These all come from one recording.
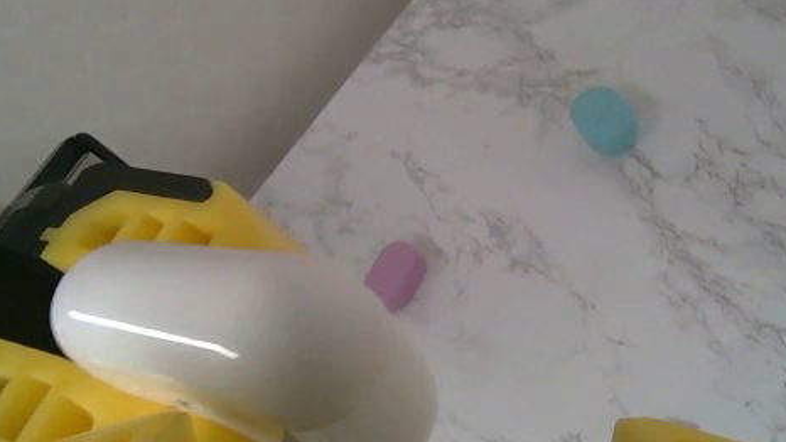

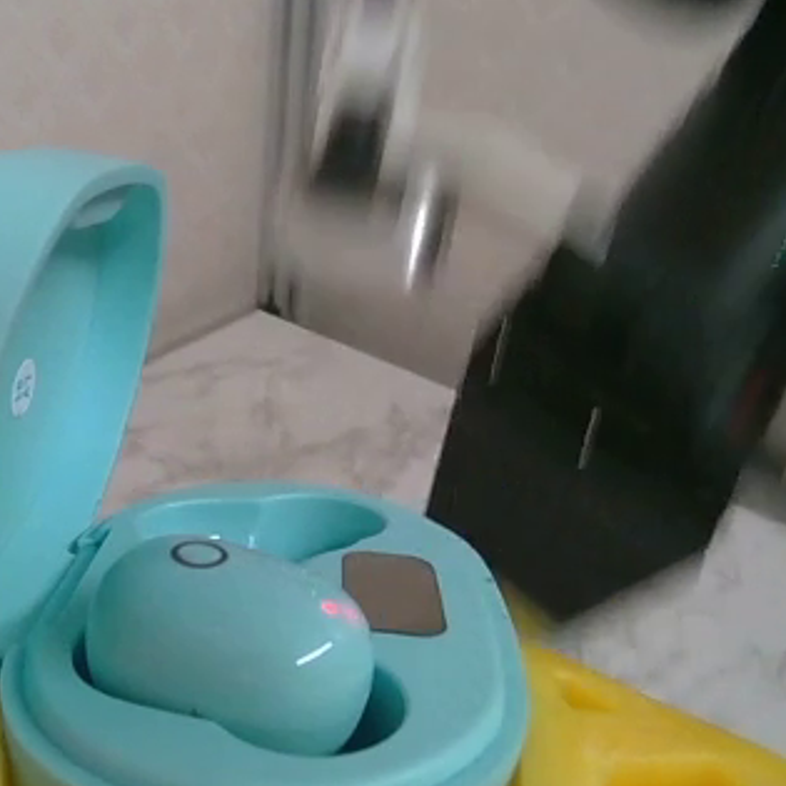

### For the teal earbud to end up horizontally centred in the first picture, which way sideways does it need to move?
left

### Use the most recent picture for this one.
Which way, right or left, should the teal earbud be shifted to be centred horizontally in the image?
right

